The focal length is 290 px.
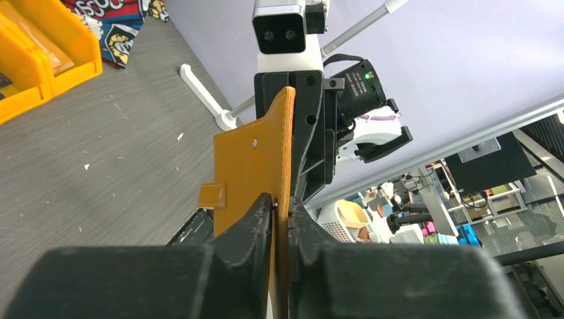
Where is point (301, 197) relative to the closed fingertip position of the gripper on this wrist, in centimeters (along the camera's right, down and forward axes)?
(1.9, 1.1, 8.4)

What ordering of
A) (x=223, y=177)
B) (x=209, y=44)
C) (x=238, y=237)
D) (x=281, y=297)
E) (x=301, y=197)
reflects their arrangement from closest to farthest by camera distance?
(x=238, y=237) < (x=281, y=297) < (x=223, y=177) < (x=301, y=197) < (x=209, y=44)

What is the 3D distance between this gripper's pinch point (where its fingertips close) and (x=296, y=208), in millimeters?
38

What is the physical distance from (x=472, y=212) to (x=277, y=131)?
5770mm

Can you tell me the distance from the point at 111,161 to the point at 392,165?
2.516 feet

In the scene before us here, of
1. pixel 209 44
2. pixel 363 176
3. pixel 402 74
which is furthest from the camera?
pixel 363 176

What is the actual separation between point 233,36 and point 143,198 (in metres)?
0.55

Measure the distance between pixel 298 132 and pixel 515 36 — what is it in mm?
777

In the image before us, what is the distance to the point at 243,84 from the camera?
90.7 centimetres

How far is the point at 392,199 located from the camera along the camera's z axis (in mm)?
1476

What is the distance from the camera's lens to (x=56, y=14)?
0.48 meters

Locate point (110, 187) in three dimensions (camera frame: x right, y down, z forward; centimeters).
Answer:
(-29.5, 4.5, 49.0)

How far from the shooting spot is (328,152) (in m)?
0.26

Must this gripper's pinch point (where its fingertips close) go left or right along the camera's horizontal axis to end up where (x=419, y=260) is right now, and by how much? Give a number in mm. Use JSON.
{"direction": "right", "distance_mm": 18}

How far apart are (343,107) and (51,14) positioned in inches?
20.39

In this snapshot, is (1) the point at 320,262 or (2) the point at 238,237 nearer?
(1) the point at 320,262

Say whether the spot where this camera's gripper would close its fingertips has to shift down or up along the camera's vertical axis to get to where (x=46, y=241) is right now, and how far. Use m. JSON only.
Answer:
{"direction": "down", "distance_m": 0.092}

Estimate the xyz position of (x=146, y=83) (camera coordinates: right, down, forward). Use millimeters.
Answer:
(-314, -181, 663)

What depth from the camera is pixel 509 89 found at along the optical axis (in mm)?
741

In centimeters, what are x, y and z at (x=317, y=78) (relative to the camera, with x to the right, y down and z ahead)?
(2.9, -6.7, 23.4)

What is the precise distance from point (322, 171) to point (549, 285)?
4763 millimetres

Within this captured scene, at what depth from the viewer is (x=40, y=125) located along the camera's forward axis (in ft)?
1.45

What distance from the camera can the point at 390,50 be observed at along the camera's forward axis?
76.8 centimetres

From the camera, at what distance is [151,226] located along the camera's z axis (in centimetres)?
52.3

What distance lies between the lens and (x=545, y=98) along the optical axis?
2.400ft

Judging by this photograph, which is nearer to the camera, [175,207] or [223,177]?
[223,177]

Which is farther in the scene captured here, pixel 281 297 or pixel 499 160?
pixel 499 160
